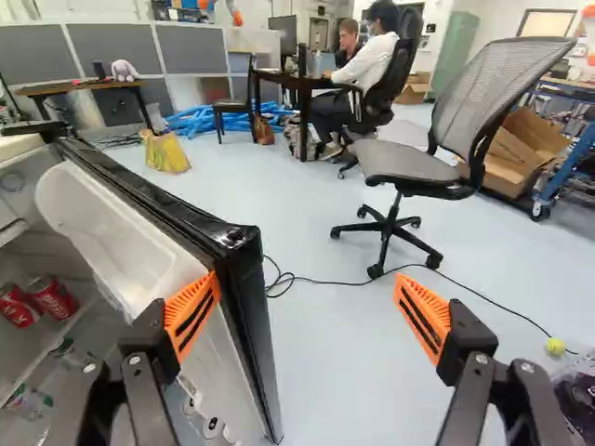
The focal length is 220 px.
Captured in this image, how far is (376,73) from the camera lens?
5.294ft

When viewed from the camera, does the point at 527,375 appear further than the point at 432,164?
No

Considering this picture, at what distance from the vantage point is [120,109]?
2587mm

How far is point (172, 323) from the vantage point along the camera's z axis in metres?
0.122

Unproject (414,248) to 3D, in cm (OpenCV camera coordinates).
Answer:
(67.3, 9.6, 140.2)

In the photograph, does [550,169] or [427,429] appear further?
[550,169]

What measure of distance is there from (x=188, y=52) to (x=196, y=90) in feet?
1.444

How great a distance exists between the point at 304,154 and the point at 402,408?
7.439 feet

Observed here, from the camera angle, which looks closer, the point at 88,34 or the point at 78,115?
the point at 88,34

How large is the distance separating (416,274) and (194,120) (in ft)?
10.804

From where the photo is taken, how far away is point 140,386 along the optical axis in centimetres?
9.2

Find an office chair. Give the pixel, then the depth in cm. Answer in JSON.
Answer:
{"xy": [409, 172], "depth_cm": 93.8}

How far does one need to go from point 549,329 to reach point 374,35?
2.047 metres

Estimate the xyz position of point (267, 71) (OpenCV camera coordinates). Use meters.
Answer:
(-0.469, -1.873, 2.517)

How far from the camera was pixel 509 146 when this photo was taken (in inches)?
71.30

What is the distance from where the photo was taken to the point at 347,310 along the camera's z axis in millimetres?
1031

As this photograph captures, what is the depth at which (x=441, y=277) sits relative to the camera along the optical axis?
48.22 inches

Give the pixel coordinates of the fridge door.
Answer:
(243, 243)

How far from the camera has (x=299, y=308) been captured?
1.032 meters
